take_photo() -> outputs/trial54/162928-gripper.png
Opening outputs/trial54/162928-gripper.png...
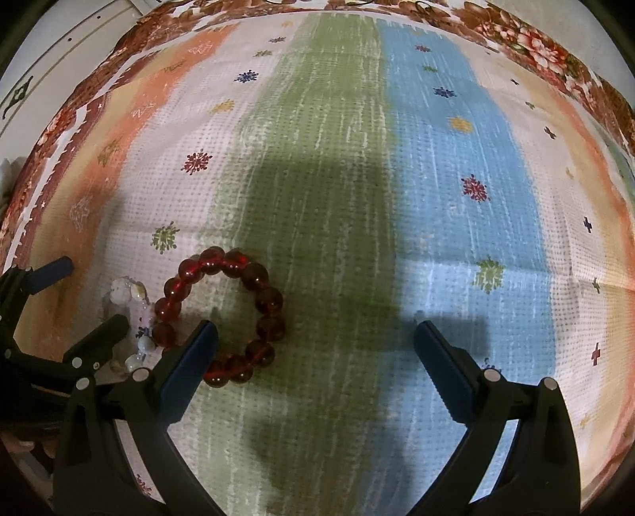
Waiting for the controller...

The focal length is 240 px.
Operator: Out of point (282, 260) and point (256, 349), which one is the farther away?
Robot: Looks like point (282, 260).
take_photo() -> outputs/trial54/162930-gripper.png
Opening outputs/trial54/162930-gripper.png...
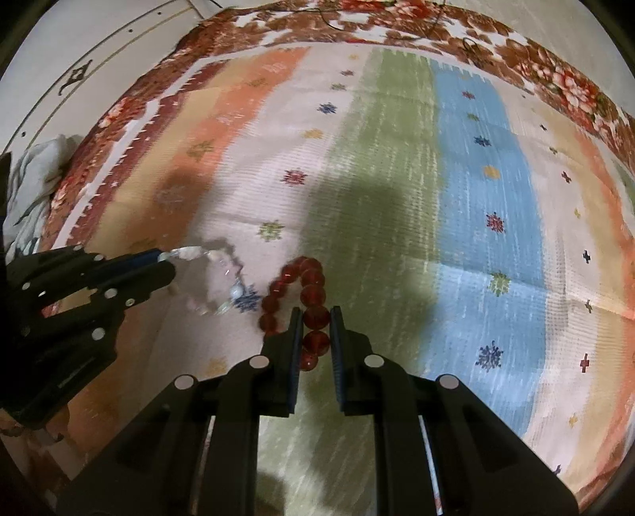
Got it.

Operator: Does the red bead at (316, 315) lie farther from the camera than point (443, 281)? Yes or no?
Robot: No.
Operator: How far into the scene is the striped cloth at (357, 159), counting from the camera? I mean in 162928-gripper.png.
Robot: Approximately 5.5 inches.
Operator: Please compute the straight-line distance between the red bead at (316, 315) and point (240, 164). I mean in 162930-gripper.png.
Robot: The distance is about 7.3 inches.
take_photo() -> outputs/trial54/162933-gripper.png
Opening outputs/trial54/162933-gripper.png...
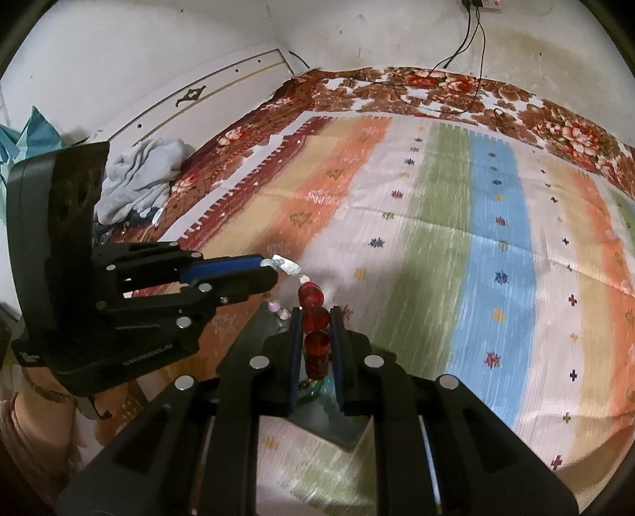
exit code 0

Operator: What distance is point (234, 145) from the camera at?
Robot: The depth is 26.3 inches.
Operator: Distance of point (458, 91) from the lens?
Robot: Around 25.2 inches.
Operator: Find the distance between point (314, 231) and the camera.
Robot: 15.0 inches from the camera.
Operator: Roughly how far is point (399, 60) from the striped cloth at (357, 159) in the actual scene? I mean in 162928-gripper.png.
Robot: My estimate is 6.7 inches.
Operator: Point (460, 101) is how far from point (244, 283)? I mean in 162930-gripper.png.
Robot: Around 14.1 inches.
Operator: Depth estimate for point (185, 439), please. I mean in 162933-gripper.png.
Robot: 1.8 inches or so.
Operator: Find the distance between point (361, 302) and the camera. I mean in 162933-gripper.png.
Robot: Its depth is about 11.5 inches.
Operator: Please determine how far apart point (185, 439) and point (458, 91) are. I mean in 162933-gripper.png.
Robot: ~41.6 inches
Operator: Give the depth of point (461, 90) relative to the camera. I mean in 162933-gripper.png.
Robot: 25.1 inches, roughly.
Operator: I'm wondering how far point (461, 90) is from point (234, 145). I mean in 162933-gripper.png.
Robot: About 33.4 inches apart.
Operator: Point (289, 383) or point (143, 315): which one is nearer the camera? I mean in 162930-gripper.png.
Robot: I'd say point (289, 383).
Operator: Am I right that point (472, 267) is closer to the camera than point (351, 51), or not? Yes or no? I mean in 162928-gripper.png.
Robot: Yes.
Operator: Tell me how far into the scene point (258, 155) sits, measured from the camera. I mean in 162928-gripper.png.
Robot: 5.7 inches, roughly.
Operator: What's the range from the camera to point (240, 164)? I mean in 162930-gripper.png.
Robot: It's about 9.1 inches away.
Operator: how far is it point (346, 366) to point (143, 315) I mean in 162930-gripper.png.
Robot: About 7.7 inches apart.
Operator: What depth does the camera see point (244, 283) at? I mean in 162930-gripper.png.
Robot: The depth is 7.1 inches.
